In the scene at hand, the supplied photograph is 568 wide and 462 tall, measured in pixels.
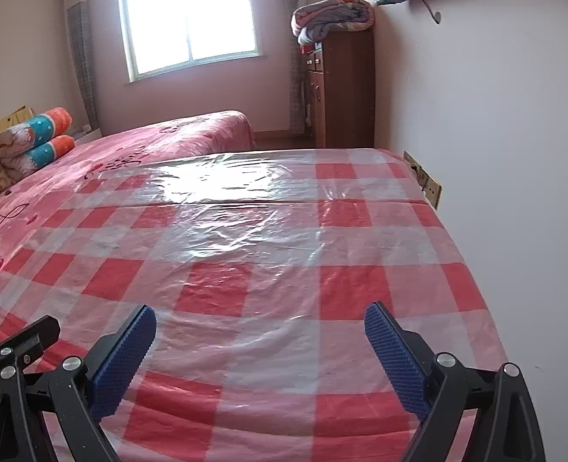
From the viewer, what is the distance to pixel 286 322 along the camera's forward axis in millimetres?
182

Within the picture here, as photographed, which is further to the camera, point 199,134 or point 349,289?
point 199,134

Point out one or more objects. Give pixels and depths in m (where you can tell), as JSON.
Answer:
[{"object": "socket", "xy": [427, 182], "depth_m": 0.901}, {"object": "wall", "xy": [519, 163]}]

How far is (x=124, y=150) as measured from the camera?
105.6 cm

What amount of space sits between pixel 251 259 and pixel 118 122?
3.074 meters

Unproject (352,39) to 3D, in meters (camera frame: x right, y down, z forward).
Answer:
(0.399, -1.047, 1.149)

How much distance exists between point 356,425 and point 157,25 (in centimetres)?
318.2

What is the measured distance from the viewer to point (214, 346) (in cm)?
16.6

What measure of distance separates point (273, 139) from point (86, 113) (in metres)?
2.212

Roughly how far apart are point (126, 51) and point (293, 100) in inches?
74.75

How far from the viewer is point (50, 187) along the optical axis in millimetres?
815

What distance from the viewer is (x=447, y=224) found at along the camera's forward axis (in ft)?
2.548

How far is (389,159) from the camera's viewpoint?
15.85 inches

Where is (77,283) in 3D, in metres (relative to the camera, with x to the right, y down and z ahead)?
(-0.217, 0.056, 0.215)

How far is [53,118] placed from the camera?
1.350 metres

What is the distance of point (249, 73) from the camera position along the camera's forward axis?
2.214 metres

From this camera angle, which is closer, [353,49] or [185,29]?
[353,49]

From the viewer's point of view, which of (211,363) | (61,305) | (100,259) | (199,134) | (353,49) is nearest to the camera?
(211,363)
